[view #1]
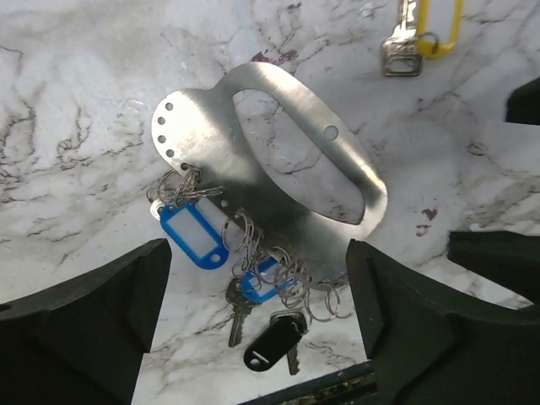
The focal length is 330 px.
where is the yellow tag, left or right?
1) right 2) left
1)
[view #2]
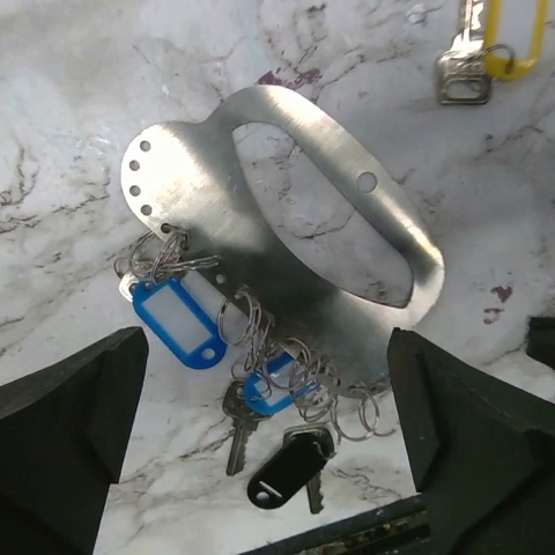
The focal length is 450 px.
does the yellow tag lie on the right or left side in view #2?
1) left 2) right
2)
